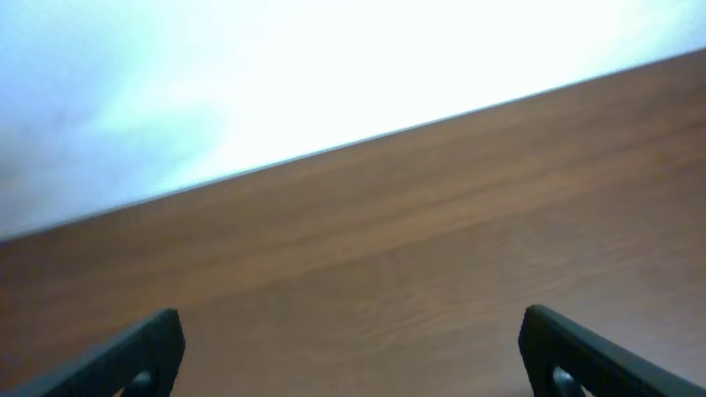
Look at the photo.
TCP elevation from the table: 33 cm
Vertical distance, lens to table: 43 cm
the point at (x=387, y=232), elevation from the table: 0 cm
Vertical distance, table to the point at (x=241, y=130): 10 cm
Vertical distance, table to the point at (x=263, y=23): 23 cm
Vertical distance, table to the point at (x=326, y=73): 15 cm
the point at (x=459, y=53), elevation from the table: 13 cm
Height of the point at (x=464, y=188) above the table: 0 cm
